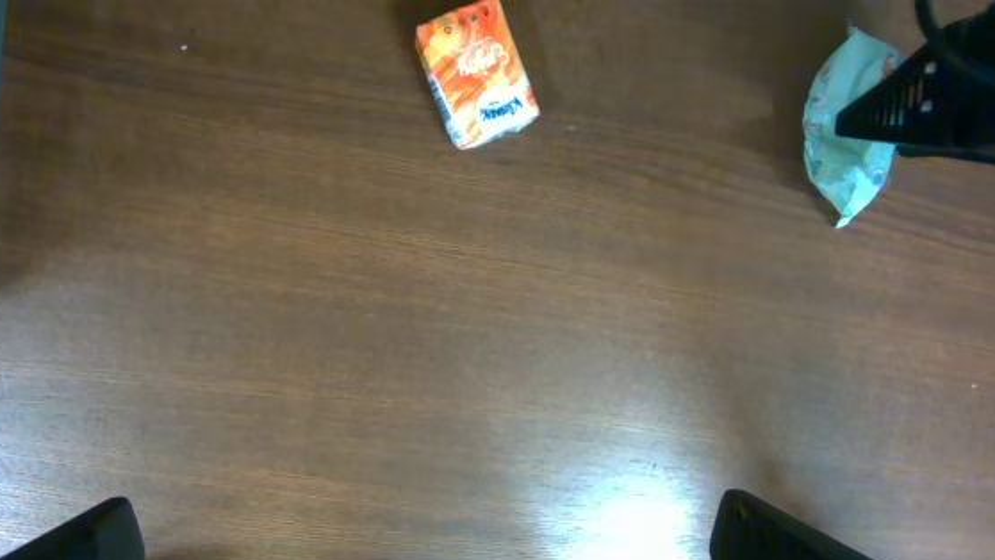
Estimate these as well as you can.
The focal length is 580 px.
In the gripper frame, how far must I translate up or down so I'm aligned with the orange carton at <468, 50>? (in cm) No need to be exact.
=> Up 7 centimetres
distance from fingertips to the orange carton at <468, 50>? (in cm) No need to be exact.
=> About 31 centimetres
